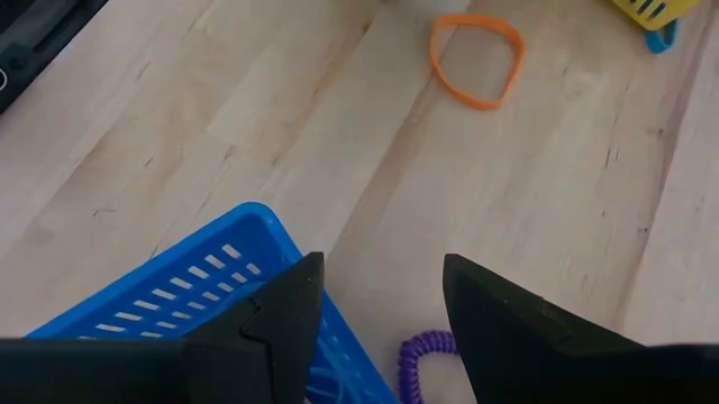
Would the gripper still be short of the purple coil seen at (413, 349) after advancing 0.01 m in the direction it points?
[a] No
[b] Yes
[b]
In the robot's wrist image, does the tool tip move up or down to aim at the purple coil seen at (413, 349)?
[a] down
[b] up
[a]
what's the side-to-side gap from the fingers to the purple coil seen at (413, 349)
Use m.
right by 0.015 m
